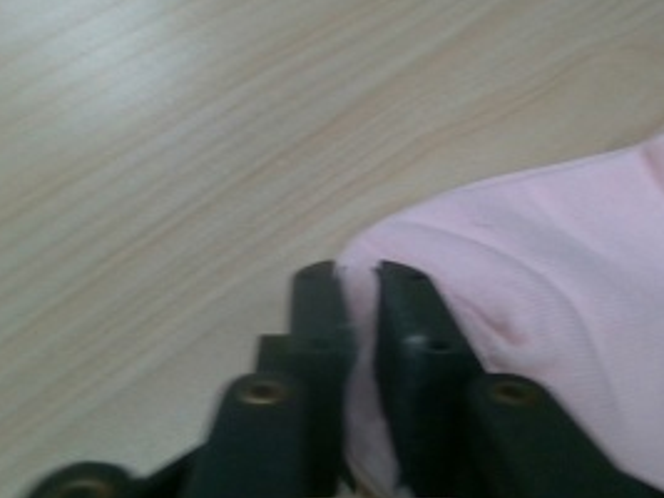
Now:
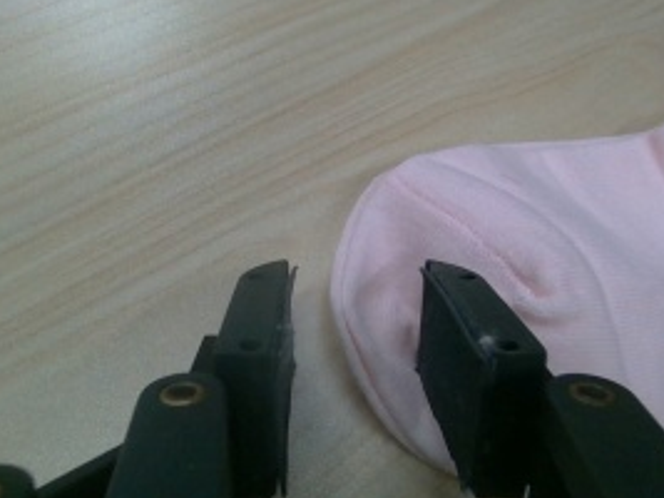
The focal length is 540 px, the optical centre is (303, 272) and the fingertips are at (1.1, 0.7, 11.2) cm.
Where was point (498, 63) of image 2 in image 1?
[479, 88]
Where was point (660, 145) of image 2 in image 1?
[655, 159]
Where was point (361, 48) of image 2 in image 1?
[338, 90]
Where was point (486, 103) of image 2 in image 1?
[469, 132]
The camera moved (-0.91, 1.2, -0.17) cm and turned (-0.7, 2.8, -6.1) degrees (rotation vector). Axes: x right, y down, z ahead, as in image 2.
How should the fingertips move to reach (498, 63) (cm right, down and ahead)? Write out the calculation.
In image 1: (479, 88)
Lens distortion: small
With the camera's turn undone = (479, 88) rotated by (0.7, -2.8, 6.1) degrees = (469, 102)
Shift in y = 102 - 63 = 39 px
Pixels from centre = 102 - 272 = -170 px
Depth = (focal length * move down - pixels from centre * move ahead) / shift = (540 * 1.2 - (-170) * (-0.17)) / 39 = (648 - 28.9) / 39 = 619.1 / 39 = 15.9 cm
Right of the camera = (x - centre x) * depth / focal length = (498 - 303) * 15.9 / 540 = 5.7 cm
Down from the camera = (y - centre y) * depth / focal length = (63 - 272) * 15.9 / 540 = -6.2 cm
Offset = (right, down, depth) - fingertips = (5.7, -6.2, 15.9) - (1.1, 0.7, 11.2) = (4.6, -6.9, 4.7) cm
Between the fingers? no
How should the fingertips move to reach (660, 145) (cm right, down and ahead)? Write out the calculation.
In image 1: (655, 159)
Lens distortion: small
With the camera's turn undone = (655, 159) rotated by (0.7, -2.8, 6.1) degrees = (629, 191)
Shift in y = 191 - 145 = 46 px
Pixels from centre = 191 - 272 = -81 px
Depth = (focal length * move down - pixels from centre * move ahead) / shift = (540 * 1.2 - (-81) * (-0.17)) / 46 = (648 - 13.77) / 46 = 634.23 / 46 = 13.8 cm
Right of the camera = (x - centre x) * depth / focal length = (660 - 303) * 13.8 / 540 = 9.1 cm
Down from the camera = (y - centre y) * depth / focal length = (145 - 272) * 13.8 / 540 = -3.2 cm
Offset = (right, down, depth) - fingertips = (9.1, -3.2, 13.8) - (1.1, 0.7, 11.2) = (8.0, -3.9, 2.6) cm
Between the fingers? no
